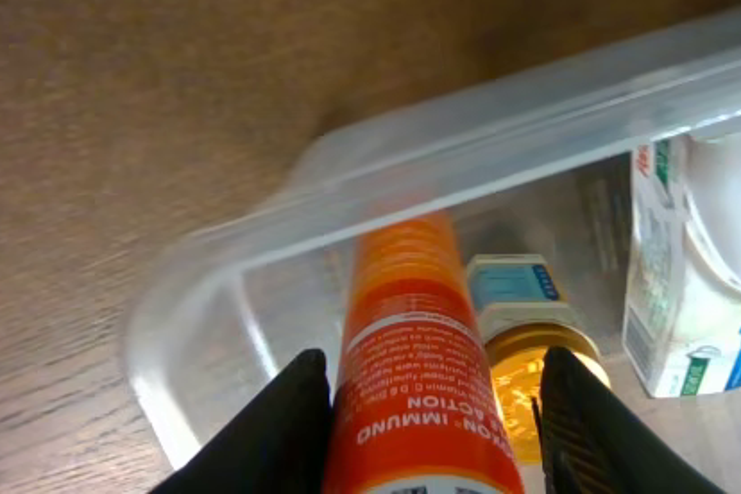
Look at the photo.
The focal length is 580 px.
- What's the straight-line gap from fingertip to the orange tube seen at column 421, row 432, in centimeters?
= 2.5
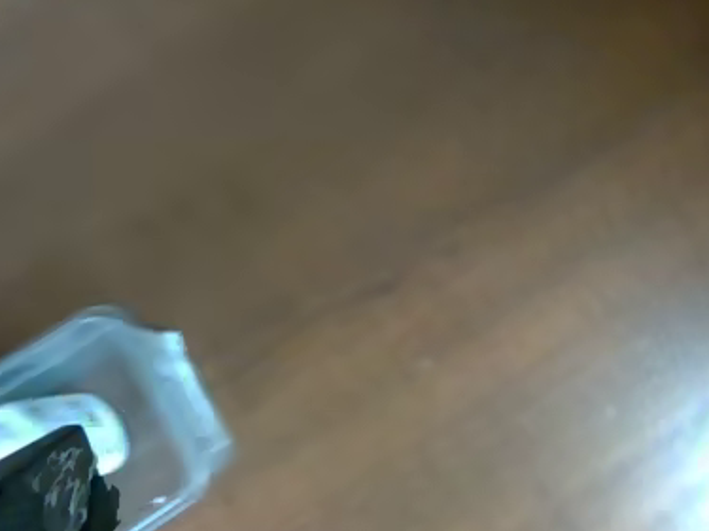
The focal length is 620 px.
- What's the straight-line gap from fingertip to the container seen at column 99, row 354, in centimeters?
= 40.0
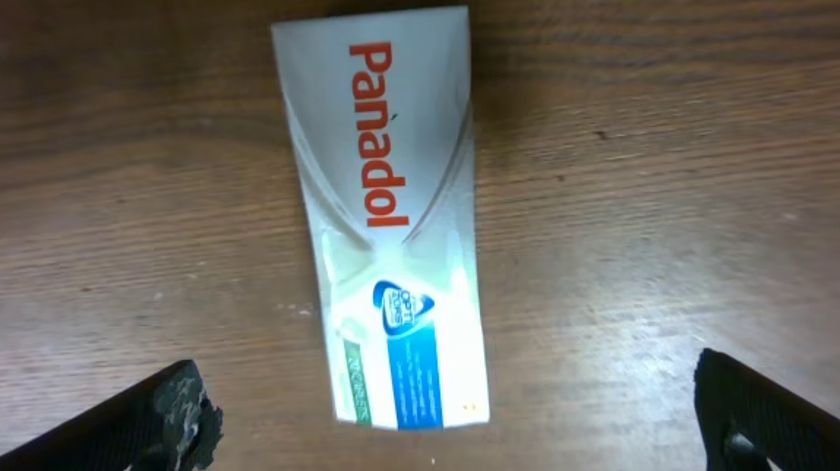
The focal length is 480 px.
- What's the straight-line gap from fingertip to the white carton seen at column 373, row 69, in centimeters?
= 7.6
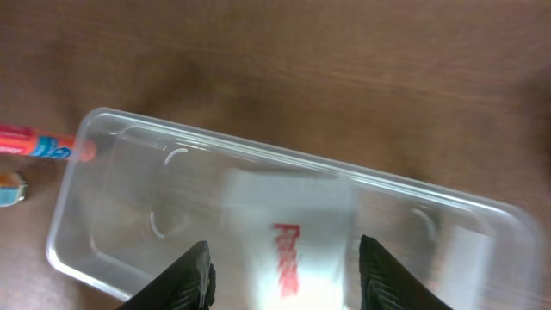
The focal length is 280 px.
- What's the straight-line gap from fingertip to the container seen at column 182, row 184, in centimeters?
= 23.5
